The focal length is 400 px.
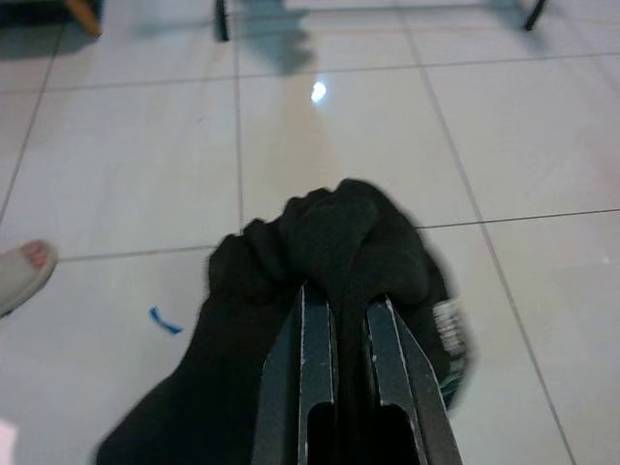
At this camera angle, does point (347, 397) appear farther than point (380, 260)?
No

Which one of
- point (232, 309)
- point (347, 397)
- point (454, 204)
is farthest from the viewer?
point (454, 204)

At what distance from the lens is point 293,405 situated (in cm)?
6.7

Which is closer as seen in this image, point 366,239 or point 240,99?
point 366,239

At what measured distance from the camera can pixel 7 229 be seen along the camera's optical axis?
0.91 metres

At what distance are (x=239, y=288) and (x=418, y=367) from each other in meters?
0.09

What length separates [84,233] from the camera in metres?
0.91

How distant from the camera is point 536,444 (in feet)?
2.35

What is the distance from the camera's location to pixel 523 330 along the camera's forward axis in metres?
0.82

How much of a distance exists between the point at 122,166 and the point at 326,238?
103.7 cm

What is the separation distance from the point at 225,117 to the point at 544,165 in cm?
87.9

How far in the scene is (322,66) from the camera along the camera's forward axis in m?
1.22

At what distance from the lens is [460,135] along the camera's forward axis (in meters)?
1.08

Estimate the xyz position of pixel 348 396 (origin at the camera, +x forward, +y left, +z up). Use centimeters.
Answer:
(7.6, -0.7, -3.2)

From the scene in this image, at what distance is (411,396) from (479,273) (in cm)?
89.2

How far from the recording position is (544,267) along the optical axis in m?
0.89

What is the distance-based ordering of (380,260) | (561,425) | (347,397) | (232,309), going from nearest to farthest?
(347,397) < (380,260) < (232,309) < (561,425)

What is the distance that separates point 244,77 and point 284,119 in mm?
224

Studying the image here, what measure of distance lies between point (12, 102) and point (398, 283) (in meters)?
1.41

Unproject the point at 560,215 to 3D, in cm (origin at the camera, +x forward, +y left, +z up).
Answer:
(96.0, -61.2, 3.7)

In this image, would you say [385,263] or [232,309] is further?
[232,309]

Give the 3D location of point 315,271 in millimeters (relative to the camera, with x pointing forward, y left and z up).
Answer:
(101, -1, -11)

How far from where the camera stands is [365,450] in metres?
0.07
